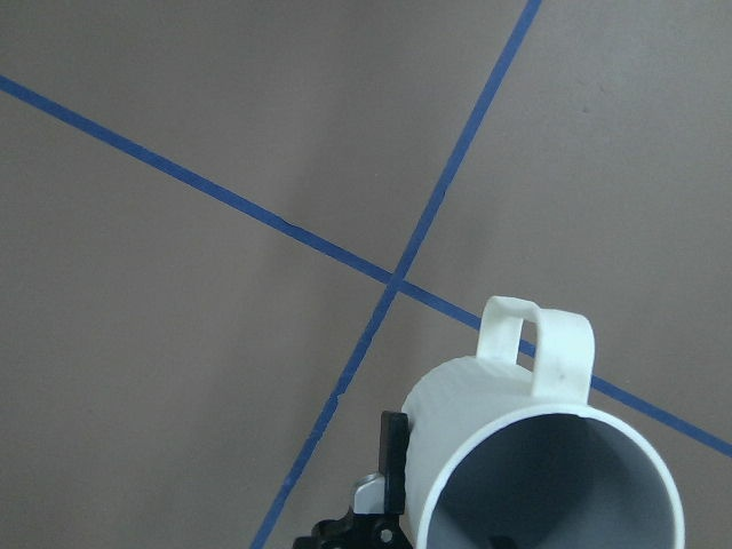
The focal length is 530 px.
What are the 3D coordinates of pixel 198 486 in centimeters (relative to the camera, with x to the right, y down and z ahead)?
(-13.6, 16.9, 42.9)

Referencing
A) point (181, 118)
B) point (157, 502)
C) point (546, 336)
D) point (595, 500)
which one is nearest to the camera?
point (546, 336)

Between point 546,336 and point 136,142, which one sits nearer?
point 546,336

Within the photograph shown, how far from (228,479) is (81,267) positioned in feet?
0.667

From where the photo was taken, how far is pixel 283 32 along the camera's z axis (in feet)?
1.307

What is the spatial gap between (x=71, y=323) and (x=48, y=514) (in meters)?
0.158

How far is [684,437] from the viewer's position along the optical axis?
1.452 ft

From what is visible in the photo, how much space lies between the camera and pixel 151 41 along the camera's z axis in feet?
1.297

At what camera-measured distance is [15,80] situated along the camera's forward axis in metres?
0.394

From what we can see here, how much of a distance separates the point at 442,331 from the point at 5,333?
34.1 cm

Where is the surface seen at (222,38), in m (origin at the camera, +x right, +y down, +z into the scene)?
(-0.108, -0.179, 0.397)

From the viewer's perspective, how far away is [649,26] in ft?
1.341

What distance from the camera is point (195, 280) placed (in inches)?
16.27

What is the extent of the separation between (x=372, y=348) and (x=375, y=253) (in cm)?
7.6

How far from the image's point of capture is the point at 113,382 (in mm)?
418

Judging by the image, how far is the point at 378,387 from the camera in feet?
1.403

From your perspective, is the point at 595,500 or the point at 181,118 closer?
the point at 595,500

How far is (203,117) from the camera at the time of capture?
402 mm

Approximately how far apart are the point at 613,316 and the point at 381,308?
18.8cm

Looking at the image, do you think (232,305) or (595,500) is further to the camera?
(232,305)

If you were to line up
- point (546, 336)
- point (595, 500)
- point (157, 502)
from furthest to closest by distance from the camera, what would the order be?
1. point (157, 502)
2. point (595, 500)
3. point (546, 336)

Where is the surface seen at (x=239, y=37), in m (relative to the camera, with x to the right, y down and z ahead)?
(-0.095, -0.180, 0.397)

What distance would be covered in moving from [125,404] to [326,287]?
184 mm
